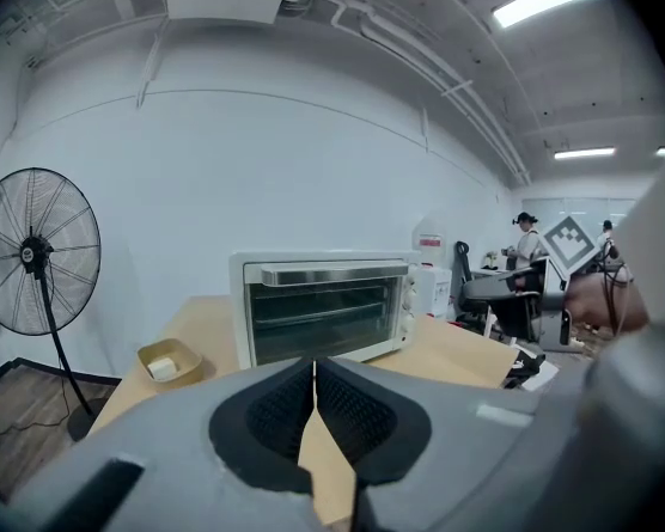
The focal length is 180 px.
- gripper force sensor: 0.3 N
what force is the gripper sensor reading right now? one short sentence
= the gripper force sensor reads 0.3 N.
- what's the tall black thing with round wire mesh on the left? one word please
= fan
- Please tell me the depth of the oven at x=324, y=305 as seen from the camera. Measure in centimetres.
= 35.9
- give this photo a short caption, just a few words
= gripper facing a white toaster oven
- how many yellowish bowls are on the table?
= there's one yellowish bowl on the table.
